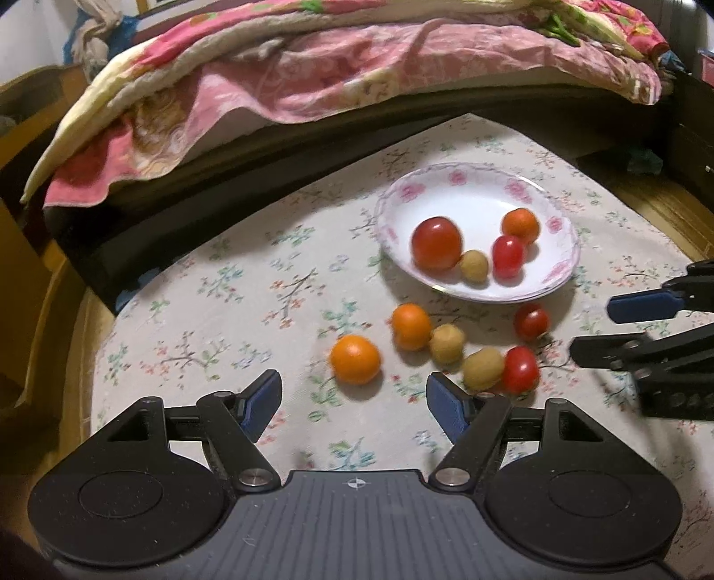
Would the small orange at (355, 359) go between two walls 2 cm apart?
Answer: Nope.
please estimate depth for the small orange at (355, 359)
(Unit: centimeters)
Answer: The small orange at (355, 359) appears at a camera distance of 20.9 cm.
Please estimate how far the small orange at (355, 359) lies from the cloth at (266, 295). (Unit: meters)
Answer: The distance of the small orange at (355, 359) from the cloth at (266, 295) is about 0.111 m.
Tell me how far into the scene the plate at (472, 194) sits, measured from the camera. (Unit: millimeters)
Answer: The depth of the plate at (472, 194) is 318 mm.
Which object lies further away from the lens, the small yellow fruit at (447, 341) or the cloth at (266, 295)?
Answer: Of the small yellow fruit at (447, 341) and the cloth at (266, 295), the one farther from the camera is the cloth.
